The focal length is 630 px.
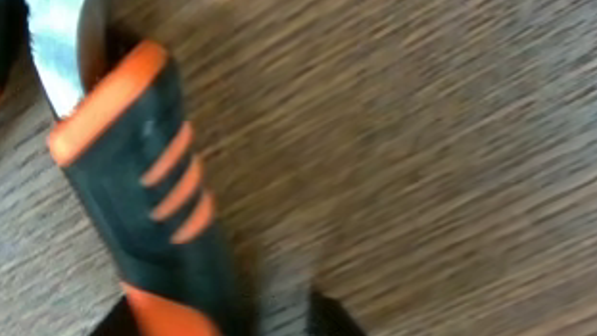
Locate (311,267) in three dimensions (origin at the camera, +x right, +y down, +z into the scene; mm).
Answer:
(2, 15, 97)

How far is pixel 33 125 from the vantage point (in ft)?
0.283

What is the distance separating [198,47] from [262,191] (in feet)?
0.076

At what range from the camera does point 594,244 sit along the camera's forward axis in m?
0.099

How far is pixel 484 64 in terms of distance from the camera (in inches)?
3.45

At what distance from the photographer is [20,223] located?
0.092 meters

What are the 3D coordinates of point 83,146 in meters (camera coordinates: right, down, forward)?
(-0.026, -0.002, 0.072)

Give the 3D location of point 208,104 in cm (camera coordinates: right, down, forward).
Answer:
(-1.3, -0.9, 8.7)

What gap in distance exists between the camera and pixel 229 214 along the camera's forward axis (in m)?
0.093

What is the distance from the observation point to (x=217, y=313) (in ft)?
0.285

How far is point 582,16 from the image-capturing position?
0.282ft

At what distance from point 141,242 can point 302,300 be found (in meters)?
0.031

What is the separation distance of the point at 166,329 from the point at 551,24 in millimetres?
66

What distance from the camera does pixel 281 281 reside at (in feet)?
0.321

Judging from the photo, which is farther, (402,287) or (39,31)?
(402,287)

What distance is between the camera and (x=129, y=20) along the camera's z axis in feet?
0.267

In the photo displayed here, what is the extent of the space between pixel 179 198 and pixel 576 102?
56 mm

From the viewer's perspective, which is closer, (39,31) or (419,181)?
(39,31)

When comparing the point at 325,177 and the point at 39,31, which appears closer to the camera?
the point at 39,31
